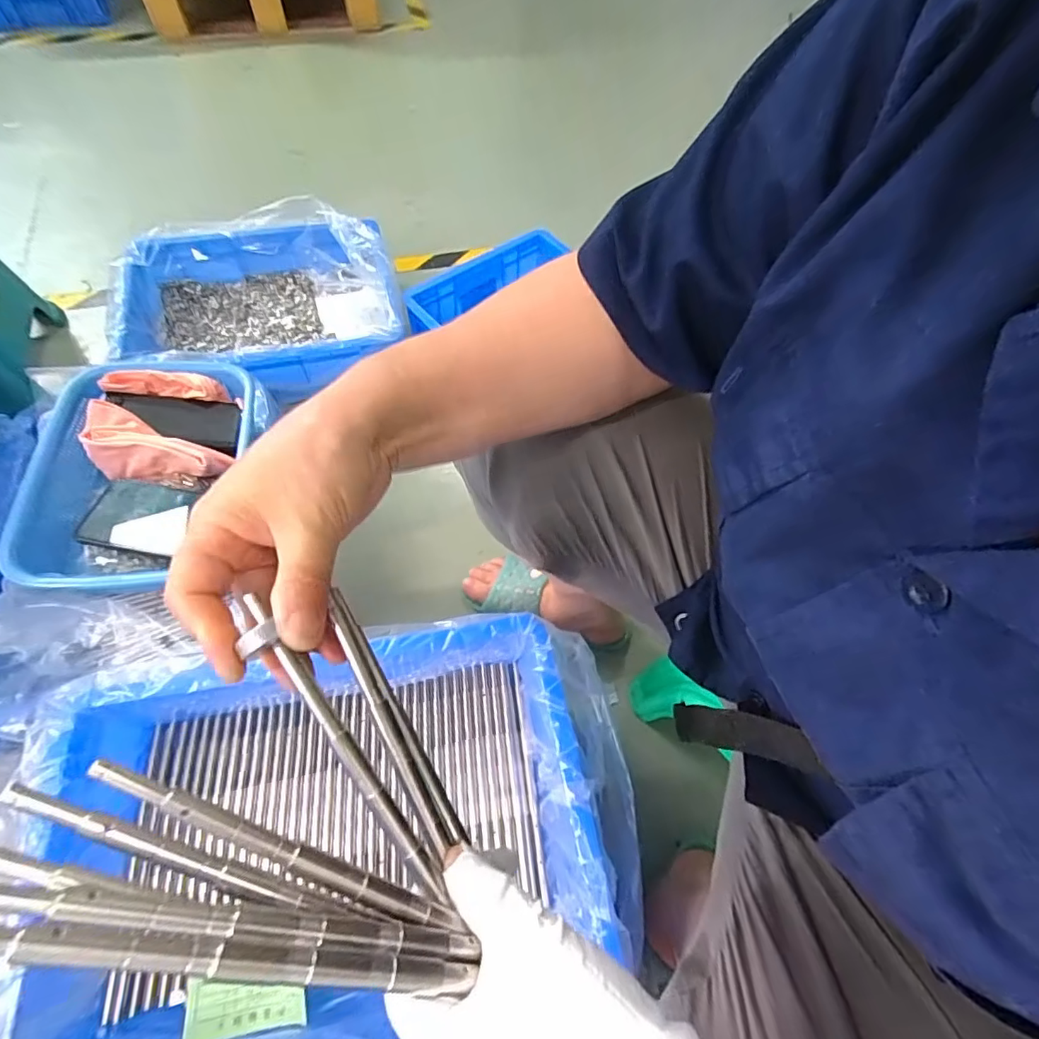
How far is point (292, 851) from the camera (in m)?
0.174
